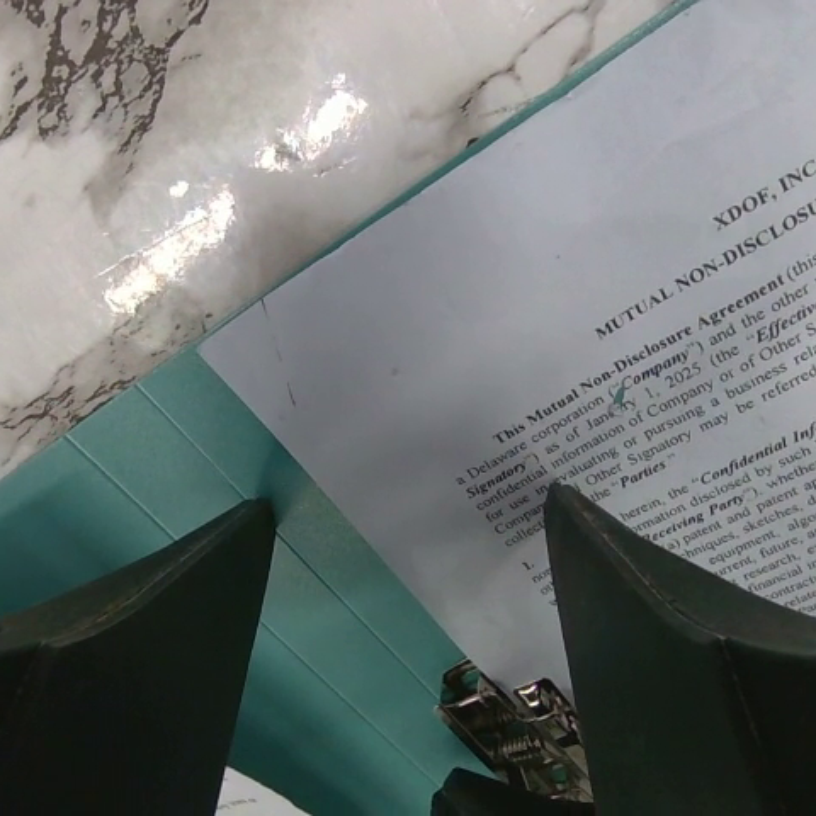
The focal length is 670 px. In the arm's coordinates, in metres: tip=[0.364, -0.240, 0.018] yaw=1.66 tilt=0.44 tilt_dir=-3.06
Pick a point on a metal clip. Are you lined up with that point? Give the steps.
Metal clip: pixel (524, 738)
Where the gripper would land: (401, 498)
Offset right in the image ≈ 0.032 m
Offset up in the image ≈ -0.076 m
Image right, in the arm's axes = (cos(yaw), sin(yaw)) = (cos(1.66), sin(1.66)) = (-0.089, 0.996)
Image up, in the arm's axes = (-sin(yaw), cos(yaw)) = (-0.996, -0.089)
Move = offset right × image right + offset up × image up = 0.032 × (-0.089, 0.996) + (-0.076) × (-0.996, -0.089) = (0.073, 0.039) m
New position = tip + move = (0.364, -0.240) + (0.073, 0.039) = (0.437, -0.201) m
Distance to move = √(0.073² + 0.039²) = 0.083 m
Lined up (within 0.02 m)? 0.083 ≥ 0.02, so no
